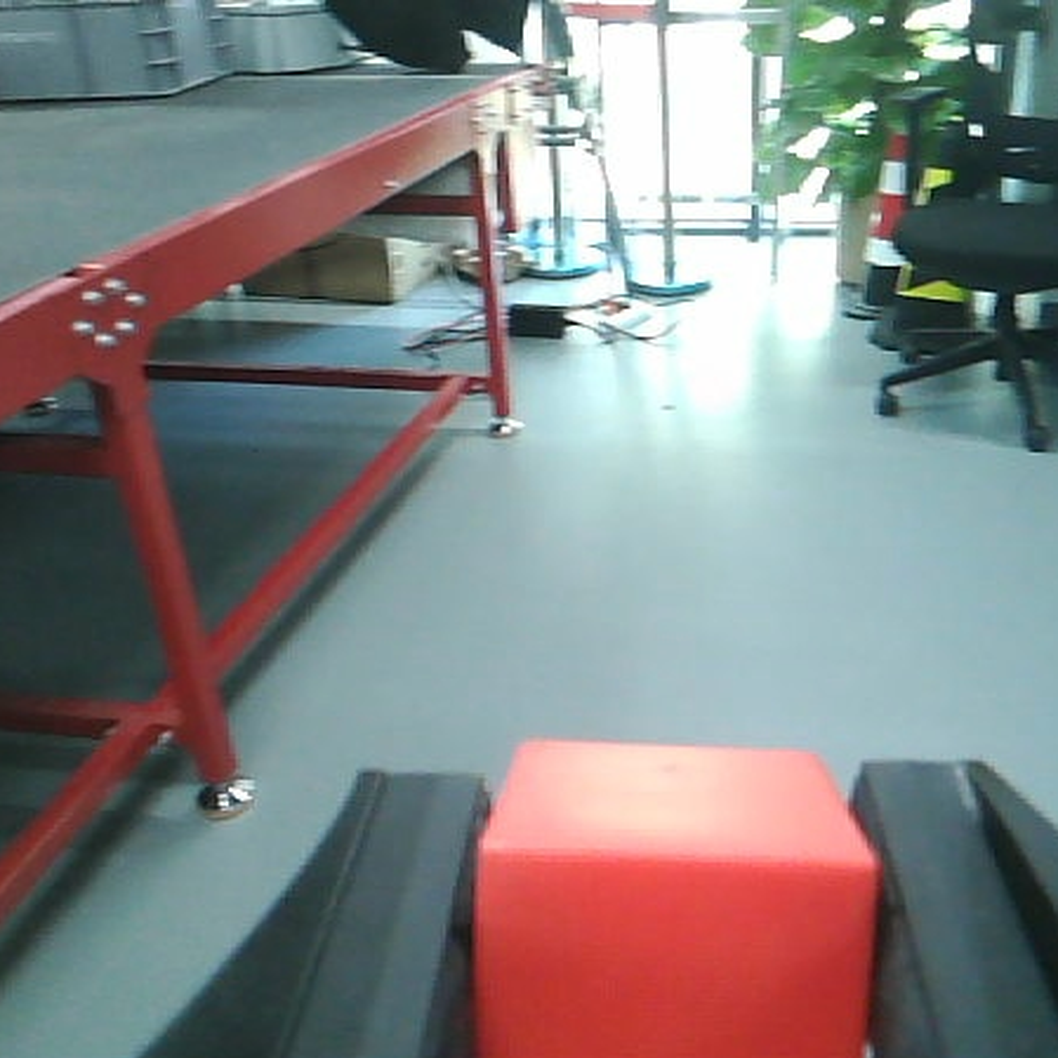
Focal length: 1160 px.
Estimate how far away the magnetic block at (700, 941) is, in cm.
9.1
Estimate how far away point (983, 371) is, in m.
3.11
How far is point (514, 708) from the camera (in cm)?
184.7
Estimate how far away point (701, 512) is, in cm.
242.5
